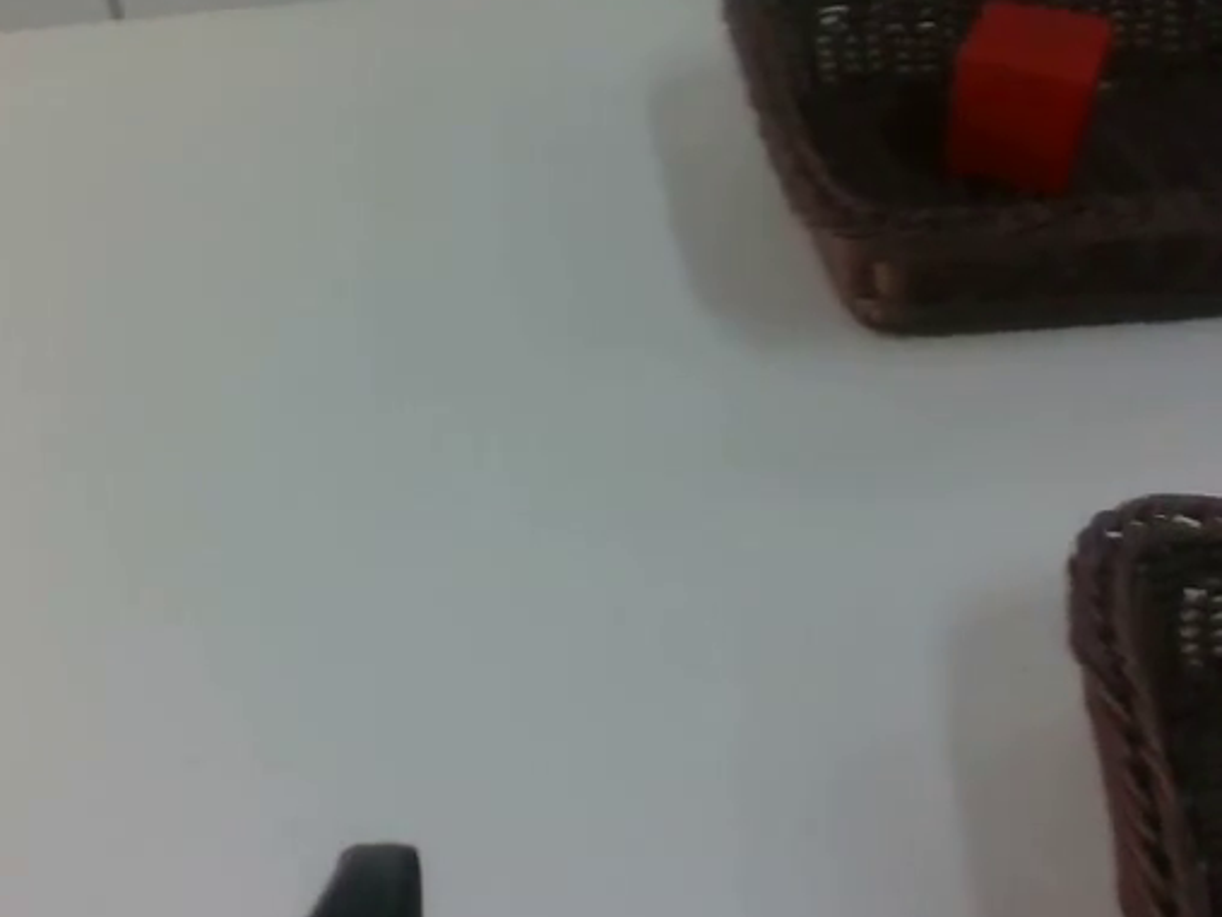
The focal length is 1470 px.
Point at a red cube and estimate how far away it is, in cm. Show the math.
Position in the image: (1028, 95)
Edge pixels: (998, 182), (1043, 8)
Apparent size = sqrt((1043 - 998)^2 + (182 - 8)^2) = 180 px
True size ≈ 6.7 cm
Distance from the camera = focal length * true size / apparent size = 1470 * 6.7 / 180 = 54.7 cm
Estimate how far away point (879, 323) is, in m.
0.558
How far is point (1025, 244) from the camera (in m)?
0.502
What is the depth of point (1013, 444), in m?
0.529
